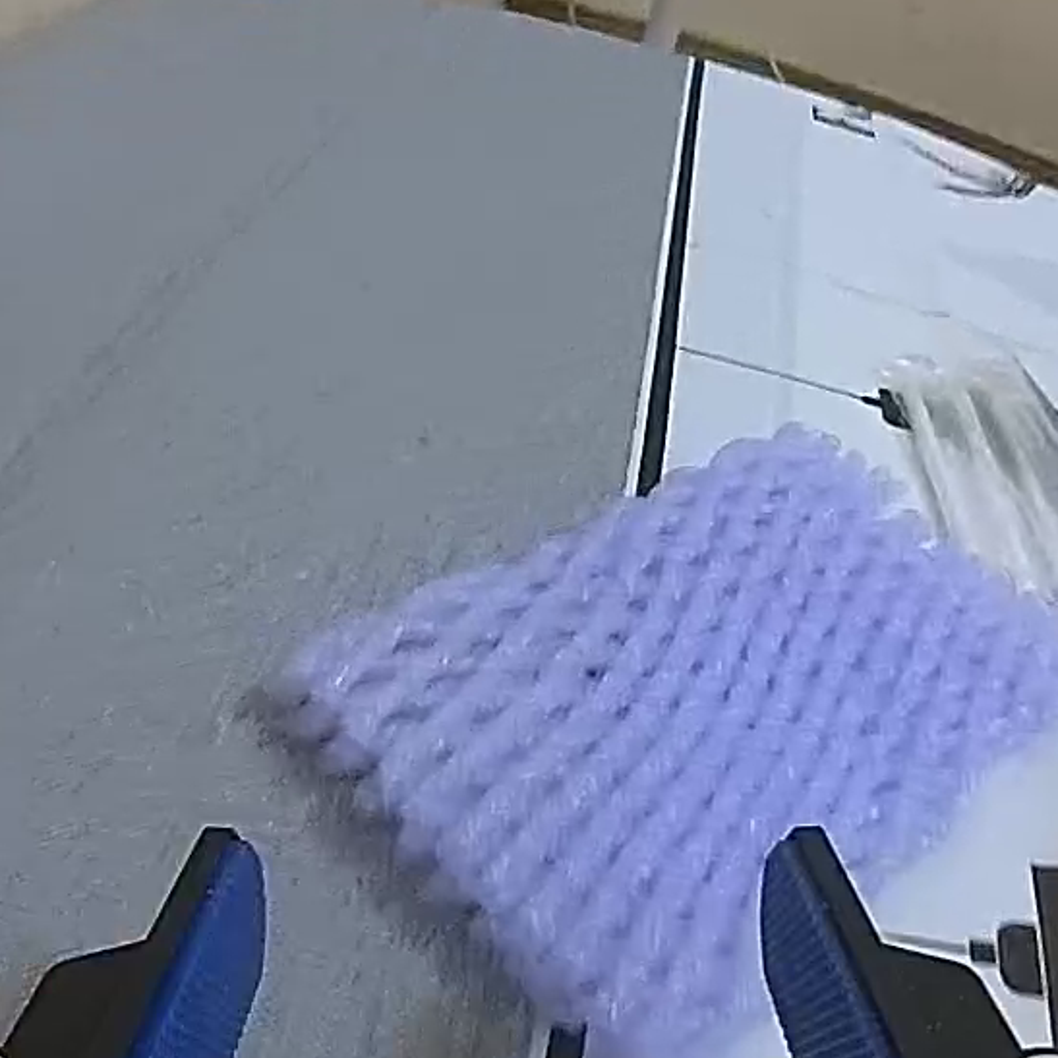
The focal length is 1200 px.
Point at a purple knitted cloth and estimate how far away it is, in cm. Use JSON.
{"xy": [587, 737], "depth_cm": 17.4}
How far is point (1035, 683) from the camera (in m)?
0.218
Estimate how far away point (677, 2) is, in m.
1.206
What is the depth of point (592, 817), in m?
0.165
